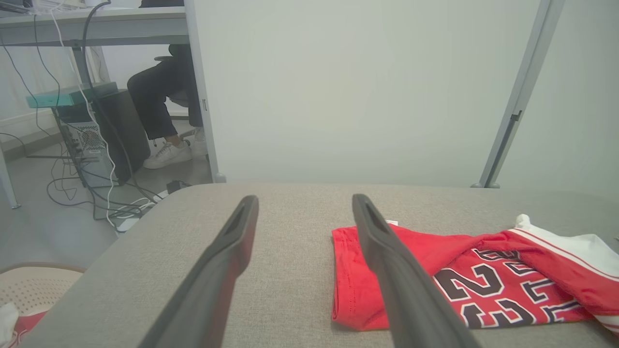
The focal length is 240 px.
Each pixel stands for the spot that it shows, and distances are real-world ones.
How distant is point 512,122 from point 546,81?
145 millimetres

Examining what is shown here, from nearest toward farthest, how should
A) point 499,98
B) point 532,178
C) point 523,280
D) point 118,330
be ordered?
1. point 118,330
2. point 523,280
3. point 499,98
4. point 532,178

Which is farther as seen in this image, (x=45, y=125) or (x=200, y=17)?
(x=45, y=125)

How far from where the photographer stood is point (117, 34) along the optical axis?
28.72 inches

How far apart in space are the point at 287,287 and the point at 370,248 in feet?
0.77

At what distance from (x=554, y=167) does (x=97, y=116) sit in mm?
1960

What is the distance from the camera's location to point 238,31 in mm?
671

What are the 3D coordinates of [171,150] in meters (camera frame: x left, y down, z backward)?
(0.938, -0.250, -1.623)

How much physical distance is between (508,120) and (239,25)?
0.89 metres

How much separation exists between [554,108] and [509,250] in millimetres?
761

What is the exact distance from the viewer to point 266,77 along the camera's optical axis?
727mm

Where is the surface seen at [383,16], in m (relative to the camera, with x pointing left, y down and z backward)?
(-0.209, -0.469, -0.640)

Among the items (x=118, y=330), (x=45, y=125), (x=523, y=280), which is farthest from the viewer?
(x=45, y=125)

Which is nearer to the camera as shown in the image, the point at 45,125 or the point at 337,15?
the point at 337,15

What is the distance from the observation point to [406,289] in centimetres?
6.3

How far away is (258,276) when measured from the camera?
11.89 inches

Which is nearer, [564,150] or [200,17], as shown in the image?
[200,17]

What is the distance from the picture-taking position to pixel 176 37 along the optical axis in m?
0.77

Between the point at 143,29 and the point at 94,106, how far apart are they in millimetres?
634

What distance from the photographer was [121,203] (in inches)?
44.24

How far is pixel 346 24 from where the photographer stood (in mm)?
654

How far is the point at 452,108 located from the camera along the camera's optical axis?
745mm

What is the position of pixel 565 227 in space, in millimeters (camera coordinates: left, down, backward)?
(-453, 73, -395)
